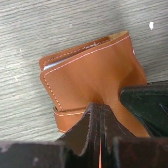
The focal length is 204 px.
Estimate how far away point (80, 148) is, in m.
0.072
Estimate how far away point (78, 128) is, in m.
0.098
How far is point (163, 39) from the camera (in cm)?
16.0
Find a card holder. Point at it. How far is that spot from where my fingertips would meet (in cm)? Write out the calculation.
Where the fingertips would meet: pixel (99, 110), depth ≈ 14.9 cm
Card holder: pixel (93, 71), depth ≈ 14.1 cm
Forward = object depth - fingertip depth = 14.1 - 14.9 = -0.8 cm
Right of the fingertips ≈ -0.4 cm
Down from the fingertips ≈ -2.8 cm
Total distance = √(forward² + right² + down²) = √((-0.8)² + (-0.4)² + (-2.8)²) = 2.9 cm
